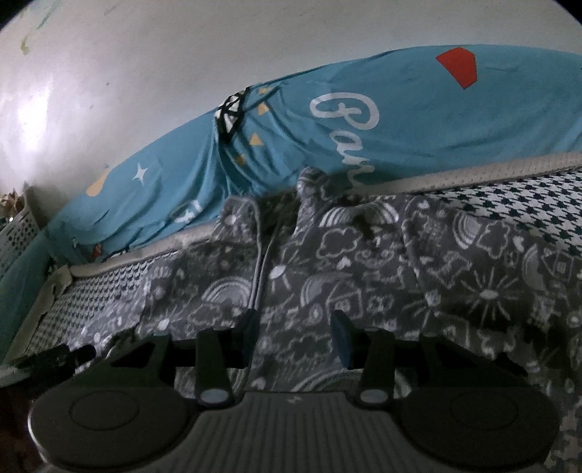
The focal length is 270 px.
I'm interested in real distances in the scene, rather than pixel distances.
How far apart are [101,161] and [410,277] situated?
26.45 inches

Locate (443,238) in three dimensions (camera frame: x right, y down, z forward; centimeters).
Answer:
(13.2, -1.2, 21.3)

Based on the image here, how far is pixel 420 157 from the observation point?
29.6 centimetres

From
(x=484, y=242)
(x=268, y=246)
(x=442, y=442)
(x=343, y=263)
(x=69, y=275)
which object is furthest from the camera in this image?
(x=69, y=275)

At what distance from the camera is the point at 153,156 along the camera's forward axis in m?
0.398

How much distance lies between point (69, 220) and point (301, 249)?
643mm

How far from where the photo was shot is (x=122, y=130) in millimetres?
448

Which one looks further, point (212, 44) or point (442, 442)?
point (212, 44)

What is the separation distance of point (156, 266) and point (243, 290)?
0.121 metres

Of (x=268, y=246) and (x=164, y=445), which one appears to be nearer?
(x=164, y=445)

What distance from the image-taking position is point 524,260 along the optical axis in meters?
0.160

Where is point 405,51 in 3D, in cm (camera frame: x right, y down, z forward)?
(14.6, -26.1, 25.9)

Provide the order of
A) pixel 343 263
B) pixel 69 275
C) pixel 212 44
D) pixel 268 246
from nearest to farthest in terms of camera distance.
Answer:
pixel 343 263 < pixel 268 246 < pixel 212 44 < pixel 69 275

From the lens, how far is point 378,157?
313 millimetres

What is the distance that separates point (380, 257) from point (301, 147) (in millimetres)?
184

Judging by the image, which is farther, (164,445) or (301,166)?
(301,166)

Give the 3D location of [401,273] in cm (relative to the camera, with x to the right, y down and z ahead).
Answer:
(8.8, 1.8, 20.8)

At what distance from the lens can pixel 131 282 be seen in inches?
15.99

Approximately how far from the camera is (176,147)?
0.380 m

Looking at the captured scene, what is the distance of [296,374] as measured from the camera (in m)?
0.189

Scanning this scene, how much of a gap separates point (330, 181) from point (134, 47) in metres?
0.456

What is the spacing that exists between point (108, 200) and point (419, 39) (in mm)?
638

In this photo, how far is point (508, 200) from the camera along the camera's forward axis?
224 mm
